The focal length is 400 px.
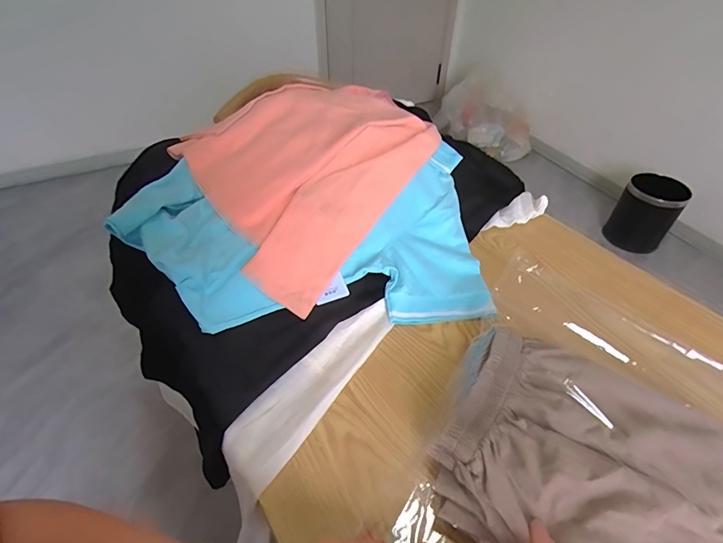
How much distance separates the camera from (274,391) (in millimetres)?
445

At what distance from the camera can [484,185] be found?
2.151ft

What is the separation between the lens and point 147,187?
543 millimetres

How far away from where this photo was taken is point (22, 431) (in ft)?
3.973

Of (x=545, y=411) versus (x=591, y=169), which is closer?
(x=545, y=411)

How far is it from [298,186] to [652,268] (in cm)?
168.2

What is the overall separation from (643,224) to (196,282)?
1949 millimetres

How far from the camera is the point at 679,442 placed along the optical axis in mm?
361

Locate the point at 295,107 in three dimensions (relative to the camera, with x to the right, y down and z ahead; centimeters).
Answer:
(-11.9, -29.4, 71.2)

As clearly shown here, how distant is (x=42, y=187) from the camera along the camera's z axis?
197.5cm

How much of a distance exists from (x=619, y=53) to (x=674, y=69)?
0.892 feet

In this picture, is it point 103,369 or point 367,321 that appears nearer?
point 367,321

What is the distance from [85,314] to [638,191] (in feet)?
7.529

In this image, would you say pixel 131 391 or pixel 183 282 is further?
pixel 131 391

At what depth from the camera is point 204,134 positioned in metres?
0.645

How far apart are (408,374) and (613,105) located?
2.468 meters

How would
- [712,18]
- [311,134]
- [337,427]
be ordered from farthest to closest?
[712,18] > [311,134] > [337,427]

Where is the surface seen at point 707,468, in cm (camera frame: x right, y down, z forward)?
(30.7, 17.4, 35.2)

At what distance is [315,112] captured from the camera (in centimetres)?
70.3

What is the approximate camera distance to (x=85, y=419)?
1240 mm

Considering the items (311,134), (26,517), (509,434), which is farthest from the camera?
(311,134)

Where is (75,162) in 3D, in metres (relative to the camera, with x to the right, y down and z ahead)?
(-1.508, -0.575, 2.094)

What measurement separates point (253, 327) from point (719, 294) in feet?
6.368
